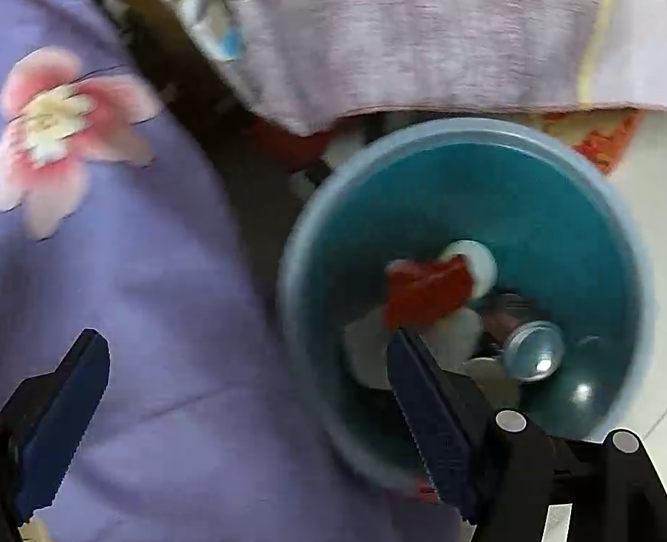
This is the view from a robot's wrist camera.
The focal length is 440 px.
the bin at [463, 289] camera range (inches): 13.1
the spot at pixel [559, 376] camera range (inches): 12.7
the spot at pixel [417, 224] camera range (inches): 13.9
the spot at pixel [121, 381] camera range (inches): 7.1
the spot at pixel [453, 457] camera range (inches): 3.2
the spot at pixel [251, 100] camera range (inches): 20.0
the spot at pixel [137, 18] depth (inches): 18.6
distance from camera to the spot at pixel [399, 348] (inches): 4.5
